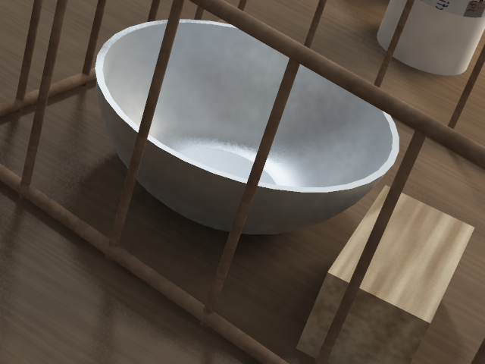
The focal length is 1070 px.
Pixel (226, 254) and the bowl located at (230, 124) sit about 0.137 m from each other.
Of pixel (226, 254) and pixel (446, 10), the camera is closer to pixel (226, 254).
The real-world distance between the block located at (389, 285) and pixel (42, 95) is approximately 0.149 m.
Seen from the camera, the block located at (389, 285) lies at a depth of 0.387 m.
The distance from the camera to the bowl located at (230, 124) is 0.508 m.
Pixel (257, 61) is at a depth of 0.510 m.
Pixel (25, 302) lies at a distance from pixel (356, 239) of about 0.125 m.
